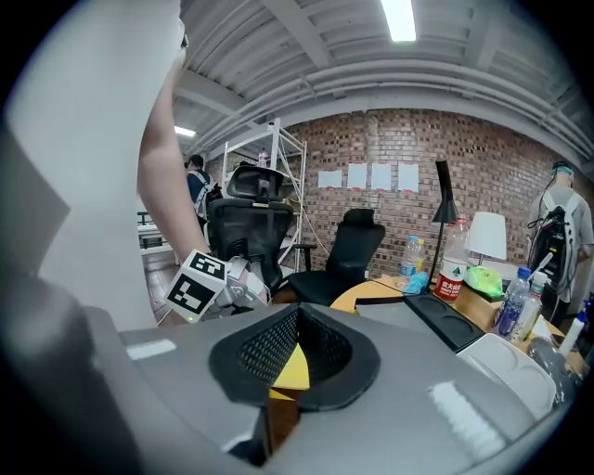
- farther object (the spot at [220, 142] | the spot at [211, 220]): the spot at [220, 142]
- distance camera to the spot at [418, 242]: 46 centimetres
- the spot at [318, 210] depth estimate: 166 centimetres
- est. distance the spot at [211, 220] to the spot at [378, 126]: 177 centimetres
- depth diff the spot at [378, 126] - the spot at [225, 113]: -46 centimetres
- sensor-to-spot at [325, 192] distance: 159 centimetres
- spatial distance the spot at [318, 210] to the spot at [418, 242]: 127 centimetres
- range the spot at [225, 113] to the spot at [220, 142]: 106 centimetres
